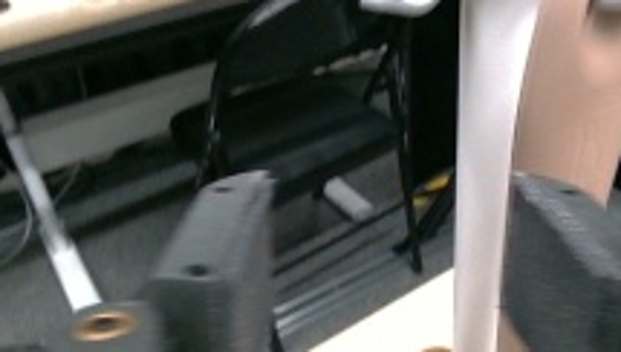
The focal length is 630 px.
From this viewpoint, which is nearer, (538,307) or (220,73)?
(538,307)

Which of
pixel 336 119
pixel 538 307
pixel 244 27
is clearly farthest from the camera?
pixel 336 119

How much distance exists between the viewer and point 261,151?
1.273 meters

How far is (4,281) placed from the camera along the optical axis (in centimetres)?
168.4

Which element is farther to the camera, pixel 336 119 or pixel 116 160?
pixel 116 160

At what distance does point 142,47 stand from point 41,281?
3.023ft

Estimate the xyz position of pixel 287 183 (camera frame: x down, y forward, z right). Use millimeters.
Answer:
(16, 1229, -43)

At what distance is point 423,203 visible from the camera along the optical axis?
5.719ft

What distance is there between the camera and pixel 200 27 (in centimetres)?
104.8

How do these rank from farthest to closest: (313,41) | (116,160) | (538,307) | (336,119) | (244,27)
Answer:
(116,160) > (336,119) > (313,41) > (244,27) > (538,307)

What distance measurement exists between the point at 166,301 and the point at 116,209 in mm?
1929

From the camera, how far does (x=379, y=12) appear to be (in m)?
1.223

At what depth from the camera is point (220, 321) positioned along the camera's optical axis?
78 mm

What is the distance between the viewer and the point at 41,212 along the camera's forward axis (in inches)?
65.21

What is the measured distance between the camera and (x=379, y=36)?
1.276m

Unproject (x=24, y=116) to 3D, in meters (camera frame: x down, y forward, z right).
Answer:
(-0.142, 1.590, -0.695)

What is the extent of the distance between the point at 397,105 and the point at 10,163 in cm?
116.9

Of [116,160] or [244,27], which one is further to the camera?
[116,160]

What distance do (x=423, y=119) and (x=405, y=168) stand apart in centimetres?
24.1

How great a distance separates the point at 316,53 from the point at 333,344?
71.2cm

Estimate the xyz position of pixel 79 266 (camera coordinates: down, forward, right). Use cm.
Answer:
(23.8, 164.9, -59.6)

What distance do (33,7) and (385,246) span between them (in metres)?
0.982

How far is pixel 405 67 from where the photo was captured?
4.894 feet
